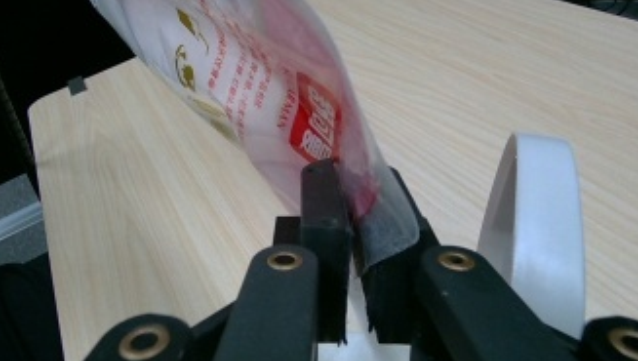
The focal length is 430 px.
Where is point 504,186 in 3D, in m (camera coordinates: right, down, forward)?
(0.045, 0.001, 0.104)

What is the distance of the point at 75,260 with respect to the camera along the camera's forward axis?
33.8cm

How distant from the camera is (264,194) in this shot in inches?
13.97

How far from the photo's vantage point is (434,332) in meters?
0.073

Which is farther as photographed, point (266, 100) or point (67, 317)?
point (67, 317)

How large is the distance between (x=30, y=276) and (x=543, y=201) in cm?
49.4

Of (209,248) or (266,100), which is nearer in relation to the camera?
(266,100)

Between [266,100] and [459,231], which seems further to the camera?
[459,231]

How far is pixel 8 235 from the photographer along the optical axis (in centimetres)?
123.2

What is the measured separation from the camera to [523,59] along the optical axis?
0.424 meters

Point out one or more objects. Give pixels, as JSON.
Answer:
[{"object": "white ring-shaped lid", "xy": [537, 227]}]

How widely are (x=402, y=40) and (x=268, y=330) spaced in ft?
1.583

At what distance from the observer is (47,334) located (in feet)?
1.254

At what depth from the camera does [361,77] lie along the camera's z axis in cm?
45.1

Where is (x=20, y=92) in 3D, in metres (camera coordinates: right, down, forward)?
(-0.799, -0.235, 1.102)

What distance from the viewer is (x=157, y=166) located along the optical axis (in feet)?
1.326
